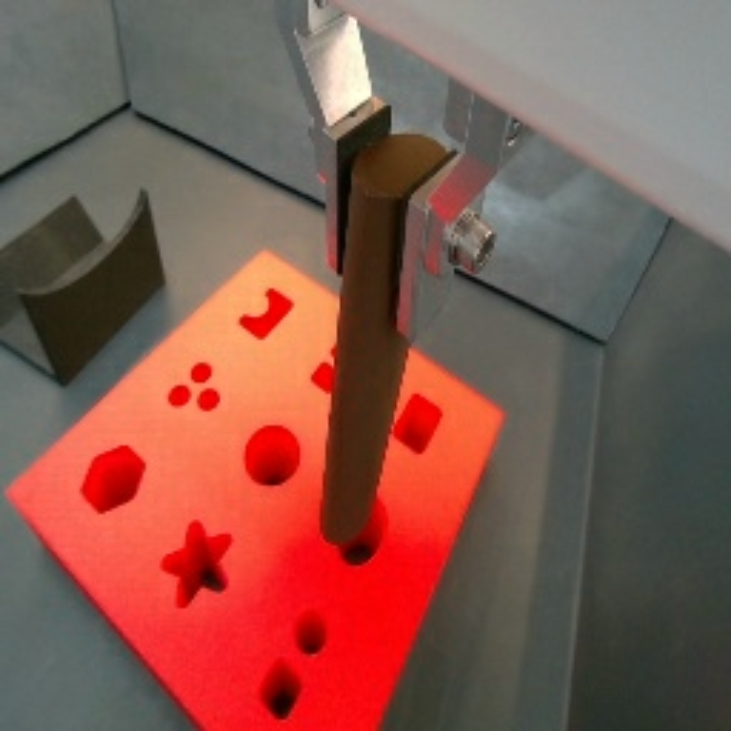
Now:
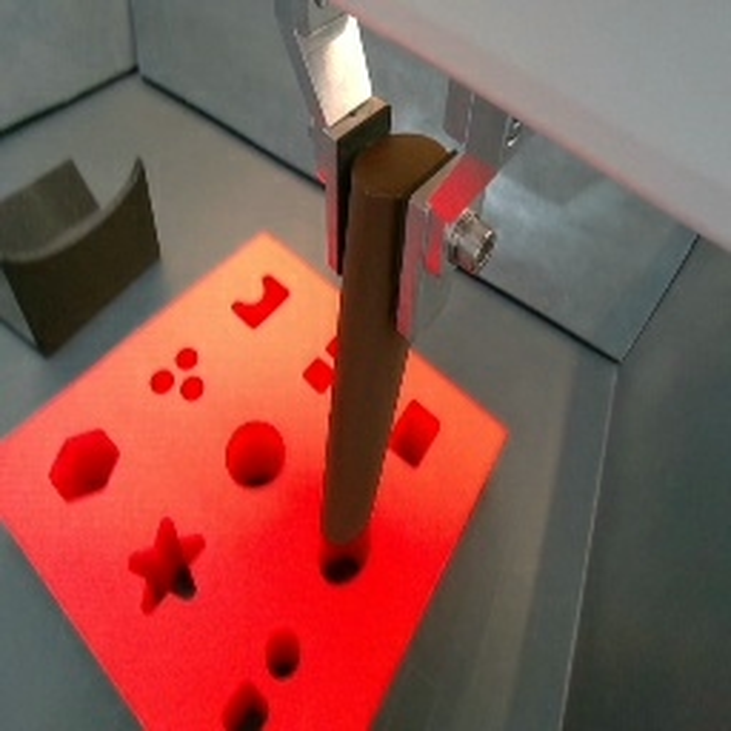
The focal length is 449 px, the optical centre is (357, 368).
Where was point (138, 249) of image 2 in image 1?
[145, 276]
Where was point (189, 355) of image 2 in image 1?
[203, 369]
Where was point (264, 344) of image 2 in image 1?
[272, 353]
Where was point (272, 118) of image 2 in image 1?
[264, 141]
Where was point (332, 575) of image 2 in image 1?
[351, 557]
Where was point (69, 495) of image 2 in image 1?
[102, 507]
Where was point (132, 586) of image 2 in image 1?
[167, 584]
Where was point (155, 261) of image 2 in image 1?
[162, 285]
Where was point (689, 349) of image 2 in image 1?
[667, 324]
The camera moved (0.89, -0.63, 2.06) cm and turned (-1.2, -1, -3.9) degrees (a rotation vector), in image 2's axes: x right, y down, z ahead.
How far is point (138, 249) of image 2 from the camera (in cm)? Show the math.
Match in image 1: (145, 276)
Lens distortion: small, but non-square pixels can throw off triangulation
Estimated depth ≈ 38.7 cm
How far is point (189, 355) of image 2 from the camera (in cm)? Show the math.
Match in image 1: (203, 369)
Lens distortion: small
Corrected for the turn = (203, 369) rotated by (1.2, 1, 3.9) degrees = (212, 349)
Disparity in x = 212 - 189 = 23 px
Pixels from centre = 212 - 357 = -145 px
Depth = (focal length × move right - pixels from centre × move ahead) / disparity = (449 × 0.89 - (-145) × 2.06) / 23 = (399.61 - (-298.7)) / 23 = 698.31 / 23 = 30.4 cm
